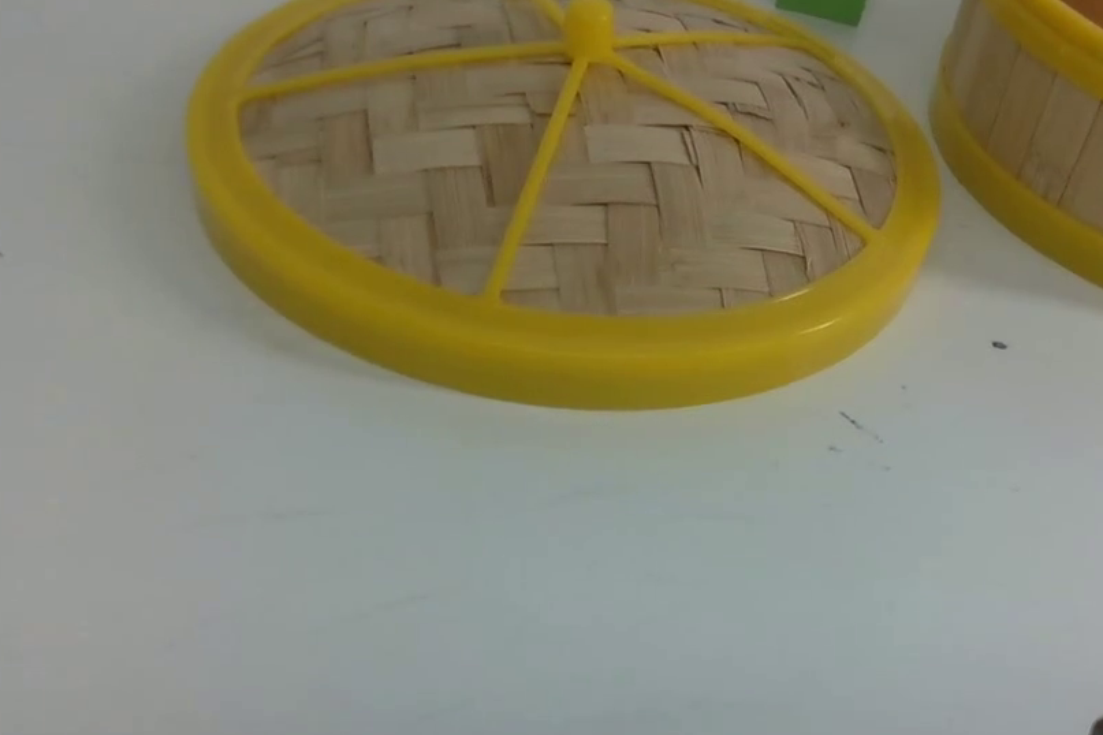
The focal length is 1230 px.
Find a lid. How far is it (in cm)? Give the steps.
Pixel: (597, 155)
Edge pixels: (271, 196), (936, 196)
Span in pixels = 936 - 271 = 665 px
Real span: about 19.3 cm
Depth = focal length * real span / span in pixels = 1230 * 19.3 / 665 = 35.7 cm
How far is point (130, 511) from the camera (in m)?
0.263
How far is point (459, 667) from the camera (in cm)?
24.6
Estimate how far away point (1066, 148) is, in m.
0.377
